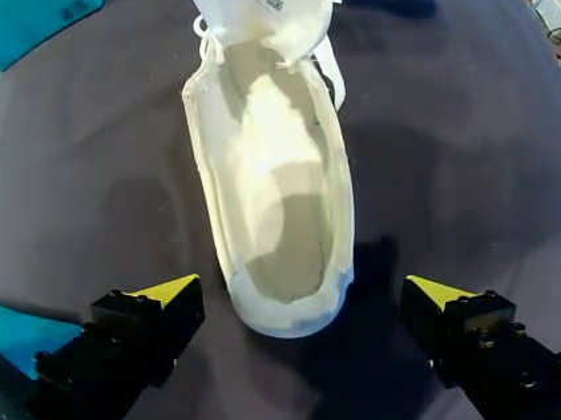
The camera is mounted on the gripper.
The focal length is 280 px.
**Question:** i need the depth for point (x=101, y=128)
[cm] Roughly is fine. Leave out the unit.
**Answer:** 24

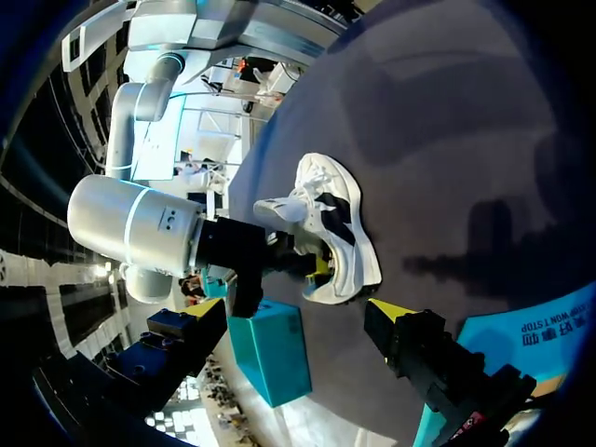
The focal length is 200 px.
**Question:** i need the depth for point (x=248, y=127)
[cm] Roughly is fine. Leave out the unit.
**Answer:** 307

